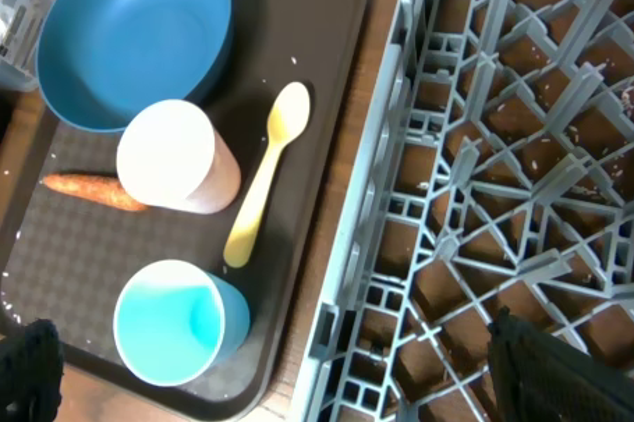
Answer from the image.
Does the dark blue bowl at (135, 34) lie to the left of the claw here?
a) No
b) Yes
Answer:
b)
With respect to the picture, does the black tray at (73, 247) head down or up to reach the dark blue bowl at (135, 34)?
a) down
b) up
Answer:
b)
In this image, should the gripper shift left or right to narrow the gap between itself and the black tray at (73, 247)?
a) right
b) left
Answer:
b)
